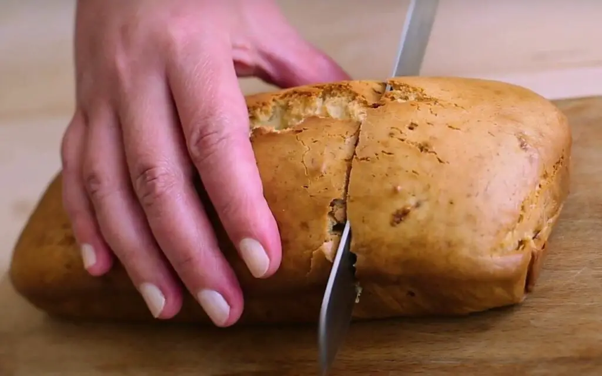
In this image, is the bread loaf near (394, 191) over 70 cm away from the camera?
No.
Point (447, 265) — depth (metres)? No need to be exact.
0.36
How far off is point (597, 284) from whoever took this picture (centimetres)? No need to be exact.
38
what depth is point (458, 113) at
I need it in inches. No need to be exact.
15
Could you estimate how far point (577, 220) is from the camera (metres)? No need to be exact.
0.40
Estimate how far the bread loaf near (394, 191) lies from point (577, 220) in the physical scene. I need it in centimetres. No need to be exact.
9
